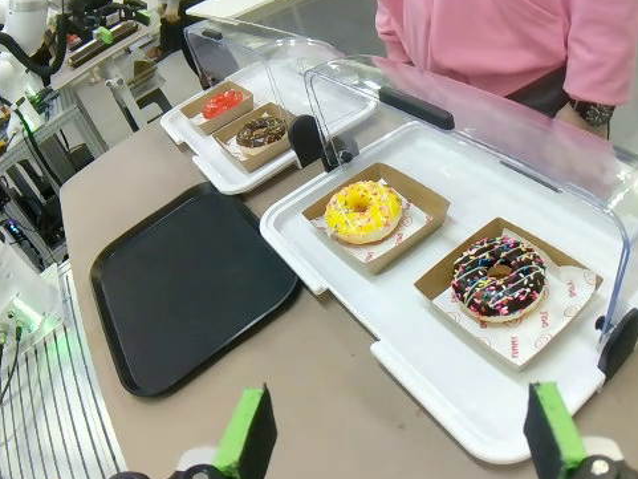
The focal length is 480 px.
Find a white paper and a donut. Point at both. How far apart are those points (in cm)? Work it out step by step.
White paper: pixel (520, 337), depth: about 43.2 cm
Donut: pixel (500, 273), depth: about 44.5 cm
Offset across the image: about 6.2 cm
Depth offset = 44.5 - 43.2 = 1.3 cm
Distance = sqrt(offset across the image^2 + depth offset^2) = sqrt(6.2^2 + 1.3^2) = 6.3 cm
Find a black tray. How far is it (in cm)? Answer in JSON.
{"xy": [192, 276], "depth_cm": 61.1}
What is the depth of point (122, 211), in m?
0.775
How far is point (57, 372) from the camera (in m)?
0.739
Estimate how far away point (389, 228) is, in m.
0.548
